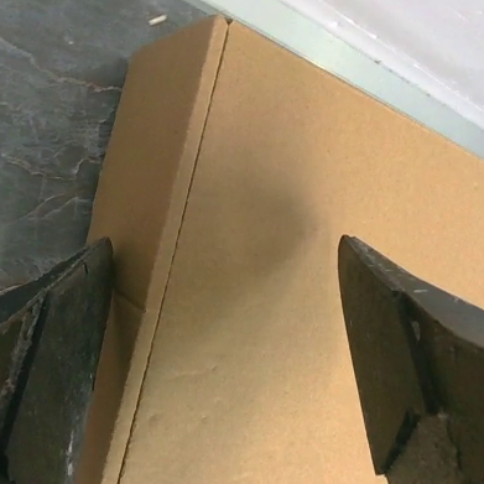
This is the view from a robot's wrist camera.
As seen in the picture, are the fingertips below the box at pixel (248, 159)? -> Yes.
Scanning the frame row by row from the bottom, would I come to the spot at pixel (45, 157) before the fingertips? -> No.
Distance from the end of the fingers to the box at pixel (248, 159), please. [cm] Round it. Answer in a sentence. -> The box sits 3 centimeters from the gripper's fingertips.
